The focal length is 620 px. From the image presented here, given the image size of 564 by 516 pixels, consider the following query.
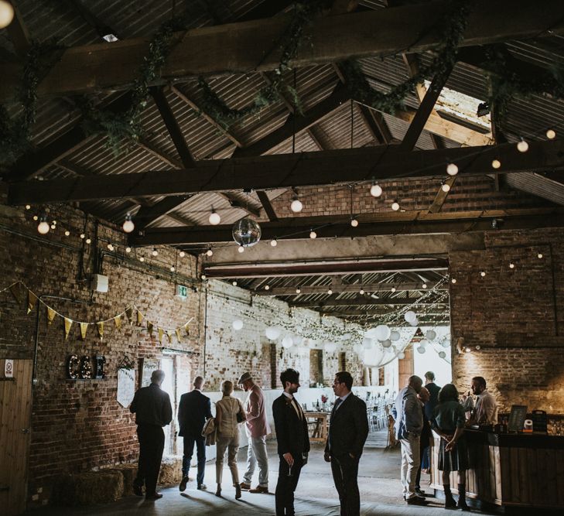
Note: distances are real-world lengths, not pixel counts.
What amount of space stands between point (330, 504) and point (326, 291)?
8026 mm

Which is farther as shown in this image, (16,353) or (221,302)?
(221,302)

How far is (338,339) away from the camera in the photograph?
21750 mm

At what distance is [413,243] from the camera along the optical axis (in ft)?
39.0

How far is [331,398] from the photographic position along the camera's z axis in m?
22.0

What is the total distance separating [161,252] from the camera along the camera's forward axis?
11.7 metres

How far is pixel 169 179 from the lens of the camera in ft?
24.2

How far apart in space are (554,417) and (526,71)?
6.28 m

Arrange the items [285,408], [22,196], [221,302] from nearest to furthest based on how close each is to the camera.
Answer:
1. [285,408]
2. [22,196]
3. [221,302]

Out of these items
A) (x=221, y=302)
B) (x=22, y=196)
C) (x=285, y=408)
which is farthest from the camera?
(x=221, y=302)

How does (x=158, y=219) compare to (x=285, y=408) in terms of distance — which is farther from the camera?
(x=158, y=219)

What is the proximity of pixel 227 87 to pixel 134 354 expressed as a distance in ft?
15.6

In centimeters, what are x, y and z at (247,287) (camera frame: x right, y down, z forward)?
(-92, 77, 1623)

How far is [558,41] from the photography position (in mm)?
5961

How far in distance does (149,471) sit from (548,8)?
23.2 ft

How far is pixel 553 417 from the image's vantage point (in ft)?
34.2

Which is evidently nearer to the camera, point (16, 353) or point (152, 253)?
point (16, 353)

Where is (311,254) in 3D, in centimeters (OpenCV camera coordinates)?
(58, -8, 1228)

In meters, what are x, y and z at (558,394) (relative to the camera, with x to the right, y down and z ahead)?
(4.78, 2.37, 10.68)

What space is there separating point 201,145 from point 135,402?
402 cm

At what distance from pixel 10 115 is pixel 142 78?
245 cm

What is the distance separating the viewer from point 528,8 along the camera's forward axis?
4.86 metres

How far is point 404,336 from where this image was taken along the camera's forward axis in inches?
945
